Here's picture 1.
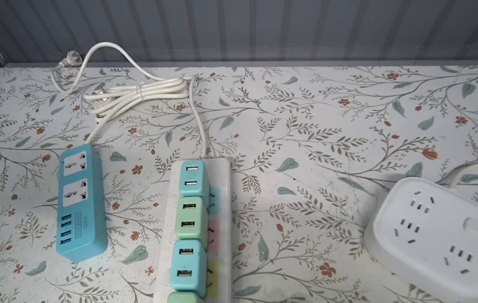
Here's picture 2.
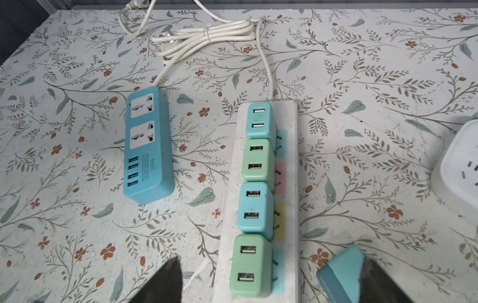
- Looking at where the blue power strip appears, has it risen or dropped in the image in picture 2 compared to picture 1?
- Risen.
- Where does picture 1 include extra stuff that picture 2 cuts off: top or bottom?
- Top.
